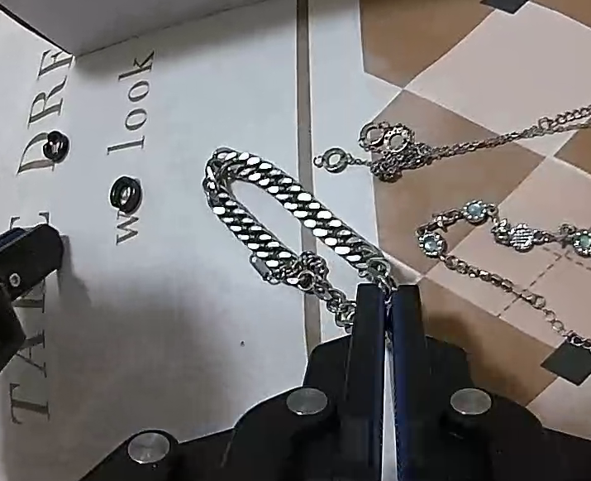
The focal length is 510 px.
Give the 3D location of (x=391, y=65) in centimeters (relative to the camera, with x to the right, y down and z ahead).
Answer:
(3.1, -5.8, 16.1)

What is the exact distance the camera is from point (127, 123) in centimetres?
20.1

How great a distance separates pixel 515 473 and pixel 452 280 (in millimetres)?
83

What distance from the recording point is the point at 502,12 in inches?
5.85

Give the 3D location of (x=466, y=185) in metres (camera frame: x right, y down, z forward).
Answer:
(0.051, -0.016, 0.145)

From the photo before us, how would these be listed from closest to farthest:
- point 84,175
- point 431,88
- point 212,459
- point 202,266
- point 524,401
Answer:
1. point 212,459
2. point 524,401
3. point 431,88
4. point 202,266
5. point 84,175

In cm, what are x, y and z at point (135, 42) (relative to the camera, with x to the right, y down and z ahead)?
(-7.5, -8.5, 21.0)

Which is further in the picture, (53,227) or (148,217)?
(53,227)

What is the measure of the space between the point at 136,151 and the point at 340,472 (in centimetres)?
15.7

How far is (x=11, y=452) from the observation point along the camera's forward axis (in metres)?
0.200

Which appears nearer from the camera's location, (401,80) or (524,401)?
(524,401)

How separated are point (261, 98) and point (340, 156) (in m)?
0.039

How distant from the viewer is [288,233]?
164mm

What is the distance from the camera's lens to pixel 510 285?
135 mm

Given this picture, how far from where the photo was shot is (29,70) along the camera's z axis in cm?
24.1

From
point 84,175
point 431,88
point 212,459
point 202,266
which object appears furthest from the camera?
point 84,175

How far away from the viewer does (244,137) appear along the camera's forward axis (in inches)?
6.99

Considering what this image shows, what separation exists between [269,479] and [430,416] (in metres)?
0.030

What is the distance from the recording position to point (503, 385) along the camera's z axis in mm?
131

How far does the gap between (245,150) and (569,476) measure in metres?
0.143

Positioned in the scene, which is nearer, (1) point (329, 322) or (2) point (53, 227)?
(1) point (329, 322)

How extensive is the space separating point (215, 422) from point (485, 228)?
0.107m

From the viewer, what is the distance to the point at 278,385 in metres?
0.157
